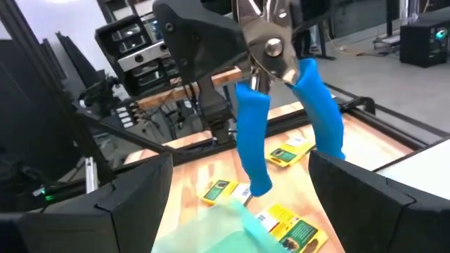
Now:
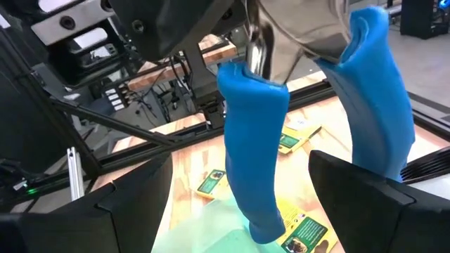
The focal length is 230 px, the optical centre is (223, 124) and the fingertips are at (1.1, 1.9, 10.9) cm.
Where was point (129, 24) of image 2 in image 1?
[178, 60]
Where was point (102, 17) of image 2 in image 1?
[159, 55]
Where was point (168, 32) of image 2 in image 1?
[203, 65]
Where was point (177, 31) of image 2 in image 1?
[210, 64]
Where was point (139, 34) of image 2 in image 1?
[183, 66]
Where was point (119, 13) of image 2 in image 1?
[172, 53]
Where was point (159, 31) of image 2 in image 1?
[196, 64]
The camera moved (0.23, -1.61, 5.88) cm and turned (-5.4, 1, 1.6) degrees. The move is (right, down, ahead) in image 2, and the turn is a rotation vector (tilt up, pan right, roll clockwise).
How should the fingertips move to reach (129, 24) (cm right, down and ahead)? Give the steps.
In image 1: (178, 60)
Lens distortion: small
With the camera's turn undone = (178, 60) rotated by (5.4, -1, -1.6) degrees = (170, 37)
Parallax in x = 170 - 129 = 41 px
Pixels from centre = 170 - 223 = -53 px
Depth = (focal length * move right - pixels from centre * move ahead) / parallax = (230 * 0.23 - (-53) * 5.88) / 41 = (52.9 - (-311.64)) / 41 = 364.54 / 41 = 8.9 cm
Right of the camera = (x - centre x) * depth / focal length = (129 - 223) * 8.9 / 230 = -3.6 cm
Down from the camera = (y - centre y) * depth / focal length = (24 - 124) * 8.9 / 230 = -3.9 cm
From the fingertips = (right, down, depth) - fingertips = (-3.6, -3.9, 8.9) - (1.1, 1.9, 10.9) = (-4.7, -5.8, -2.0) cm
Between the fingers? no
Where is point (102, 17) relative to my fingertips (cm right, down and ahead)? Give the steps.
In image 1: (159, 55)
Lens distortion: small
With the camera's turn undone = (159, 55) rotated by (5.4, -1, -1.6) degrees = (150, 32)
Parallax in x = 150 - 102 = 48 px
Pixels from centre = 150 - 223 = -73 px
Depth = (focal length * move right - pixels from centre * move ahead) / parallax = (230 * 0.23 - (-73) * 5.88) / 48 = (52.9 - (-429.24)) / 48 = 482.14 / 48 = 10.0 cm
Right of the camera = (x - centre x) * depth / focal length = (102 - 223) * 10.0 / 230 = -5.3 cm
Down from the camera = (y - centre y) * depth / focal length = (17 - 124) * 10.0 / 230 = -4.7 cm
From the fingertips = (right, down, depth) - fingertips = (-5.3, -4.7, 10.0) - (1.1, 1.9, 10.9) = (-6.4, -6.6, -0.9) cm
Between the fingers? no
